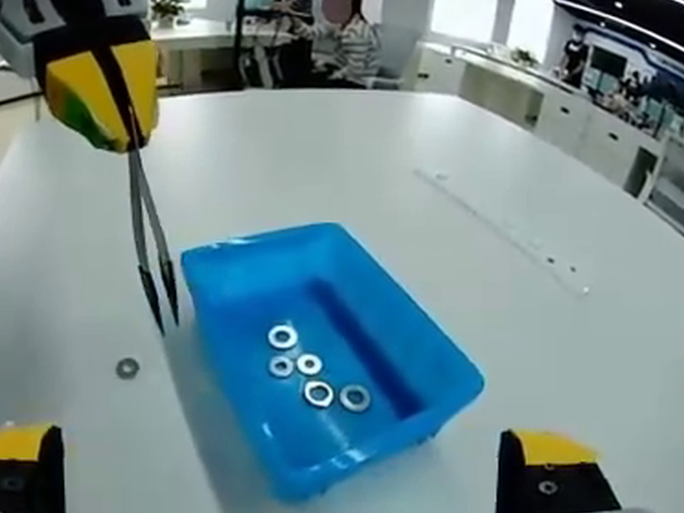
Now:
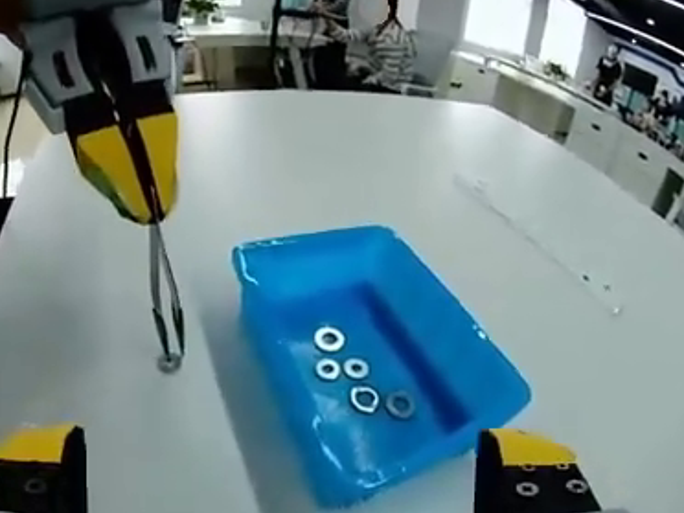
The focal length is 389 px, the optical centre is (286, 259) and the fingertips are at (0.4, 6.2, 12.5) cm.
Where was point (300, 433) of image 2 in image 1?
[254, 429]
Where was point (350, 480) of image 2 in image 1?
[304, 474]
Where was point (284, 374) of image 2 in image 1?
[237, 373]
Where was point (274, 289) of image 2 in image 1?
[225, 291]
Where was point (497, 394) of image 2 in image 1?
[451, 384]
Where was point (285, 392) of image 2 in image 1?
[239, 390]
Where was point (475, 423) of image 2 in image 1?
[428, 413]
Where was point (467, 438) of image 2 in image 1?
[423, 428]
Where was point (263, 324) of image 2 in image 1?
[215, 326]
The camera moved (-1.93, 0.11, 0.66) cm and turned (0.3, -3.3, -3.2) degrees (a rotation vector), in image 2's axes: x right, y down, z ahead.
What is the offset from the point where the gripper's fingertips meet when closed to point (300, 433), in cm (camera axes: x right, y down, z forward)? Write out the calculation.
Match in image 1: (254, 429)
Lens distortion: too large to triangulate
Depth by eye ≈ 18.6 cm
Right of the camera ≈ 0.7 cm
Down from the camera ≈ 8.9 cm
Offset = (right, down, depth) - fingertips = (0.7, 8.9, 18.6) - (0.4, 6.2, 12.5) = (0.3, 2.7, 6.1) cm
Would the fingertips close on that exact spot? no
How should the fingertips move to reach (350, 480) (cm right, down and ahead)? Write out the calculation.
Match in image 1: (304, 474)
Lens distortion: too large to triangulate
Depth by eye ≈ 13.5 cm
Right of the camera ≈ 2.5 cm
Down from the camera ≈ 8.8 cm
Offset = (right, down, depth) - fingertips = (2.5, 8.8, 13.5) - (0.4, 6.2, 12.5) = (2.1, 2.6, 1.0) cm
Would the fingertips close on that exact spot? no
